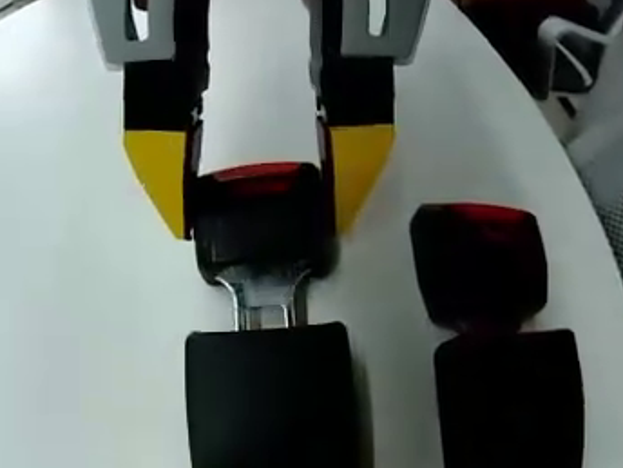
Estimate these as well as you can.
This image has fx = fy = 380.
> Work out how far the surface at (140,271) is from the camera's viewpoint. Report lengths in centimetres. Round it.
15
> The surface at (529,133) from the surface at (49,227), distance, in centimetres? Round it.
28
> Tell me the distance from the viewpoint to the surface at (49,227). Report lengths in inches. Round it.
7
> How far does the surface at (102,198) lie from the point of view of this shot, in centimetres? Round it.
18
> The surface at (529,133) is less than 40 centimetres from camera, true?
yes
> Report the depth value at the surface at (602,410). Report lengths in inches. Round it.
5
